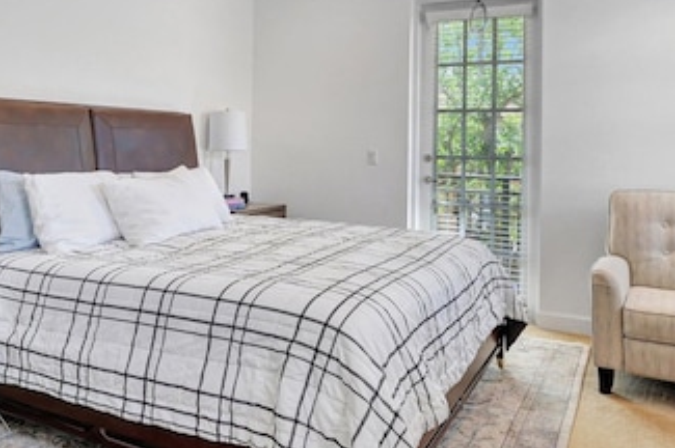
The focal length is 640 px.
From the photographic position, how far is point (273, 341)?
1988 millimetres

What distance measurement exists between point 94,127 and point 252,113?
1.80 m

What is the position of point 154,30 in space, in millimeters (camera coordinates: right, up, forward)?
(-1221, 1293, 4056)

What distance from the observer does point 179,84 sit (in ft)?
14.2

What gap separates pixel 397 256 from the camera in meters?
2.81

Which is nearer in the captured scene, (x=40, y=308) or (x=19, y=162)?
(x=40, y=308)

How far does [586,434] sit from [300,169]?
9.35 feet

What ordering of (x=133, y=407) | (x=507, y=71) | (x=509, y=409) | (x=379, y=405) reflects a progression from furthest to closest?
1. (x=507, y=71)
2. (x=509, y=409)
3. (x=133, y=407)
4. (x=379, y=405)

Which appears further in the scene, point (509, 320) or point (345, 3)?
point (345, 3)

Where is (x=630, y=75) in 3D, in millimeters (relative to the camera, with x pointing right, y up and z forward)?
(1781, 923, 4032)

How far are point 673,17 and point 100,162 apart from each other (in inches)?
137

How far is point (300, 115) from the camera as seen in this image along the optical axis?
16.3 ft

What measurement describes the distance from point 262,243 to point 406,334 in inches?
42.9

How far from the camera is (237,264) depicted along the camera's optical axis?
252cm

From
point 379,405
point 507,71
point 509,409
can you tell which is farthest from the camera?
point 507,71

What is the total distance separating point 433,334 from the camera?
240 cm

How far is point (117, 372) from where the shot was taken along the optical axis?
2225 millimetres

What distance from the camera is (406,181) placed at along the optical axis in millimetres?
4660

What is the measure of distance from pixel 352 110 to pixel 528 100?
1244 millimetres

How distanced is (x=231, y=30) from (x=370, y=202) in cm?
172

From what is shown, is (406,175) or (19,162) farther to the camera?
(406,175)

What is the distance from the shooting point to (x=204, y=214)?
11.4 feet

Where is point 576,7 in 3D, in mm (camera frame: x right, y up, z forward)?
(1504, 1387, 4099)
